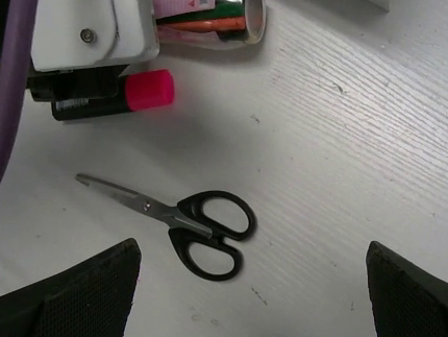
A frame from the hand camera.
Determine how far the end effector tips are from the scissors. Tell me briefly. Measured from the fingertips, the scissors is 15.9 centimeters away.
